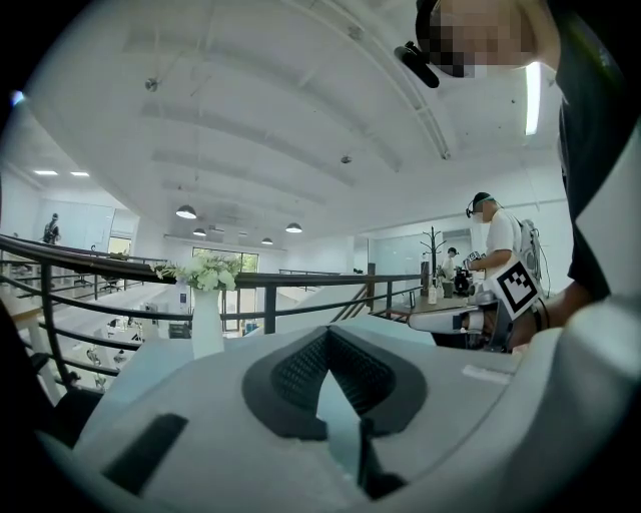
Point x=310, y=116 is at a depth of 2.1 metres.
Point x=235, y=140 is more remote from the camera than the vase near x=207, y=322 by 2.2 metres.
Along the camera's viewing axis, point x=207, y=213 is 5.1 metres out.
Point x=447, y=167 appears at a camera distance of 2.4 metres.
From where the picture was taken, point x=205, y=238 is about 5.1 metres away.
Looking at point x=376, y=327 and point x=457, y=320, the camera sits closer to point x=457, y=320.
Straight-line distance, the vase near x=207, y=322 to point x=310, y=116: 3.2 metres.
